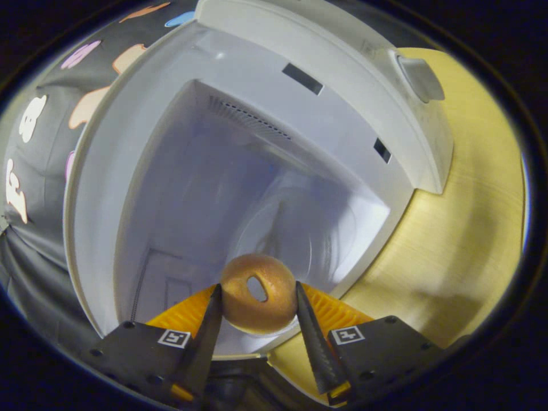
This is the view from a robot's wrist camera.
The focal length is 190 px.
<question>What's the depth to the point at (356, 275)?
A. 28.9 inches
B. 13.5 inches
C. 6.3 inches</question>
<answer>C. 6.3 inches</answer>
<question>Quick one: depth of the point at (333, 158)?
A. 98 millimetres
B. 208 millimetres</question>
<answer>A. 98 millimetres</answer>
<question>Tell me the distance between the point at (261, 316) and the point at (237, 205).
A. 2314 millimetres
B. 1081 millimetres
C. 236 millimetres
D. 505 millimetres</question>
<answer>C. 236 millimetres</answer>
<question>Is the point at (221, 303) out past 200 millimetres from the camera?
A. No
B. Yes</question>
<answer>A. No</answer>
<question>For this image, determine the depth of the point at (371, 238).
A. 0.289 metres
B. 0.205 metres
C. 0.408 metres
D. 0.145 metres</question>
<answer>D. 0.145 metres</answer>
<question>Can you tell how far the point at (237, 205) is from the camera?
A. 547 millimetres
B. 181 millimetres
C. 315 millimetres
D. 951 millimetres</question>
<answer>C. 315 millimetres</answer>
